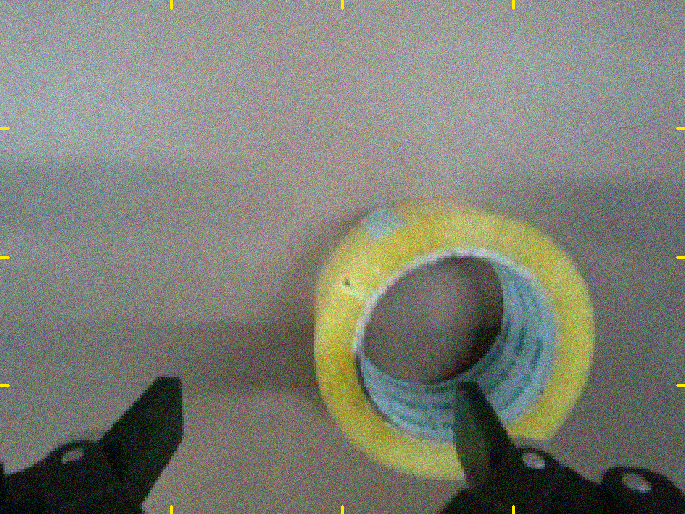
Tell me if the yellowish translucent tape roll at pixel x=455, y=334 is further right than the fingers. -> yes
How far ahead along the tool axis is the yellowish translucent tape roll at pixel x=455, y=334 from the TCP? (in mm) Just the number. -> 62
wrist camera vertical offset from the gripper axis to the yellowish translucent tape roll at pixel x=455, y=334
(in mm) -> 7 up
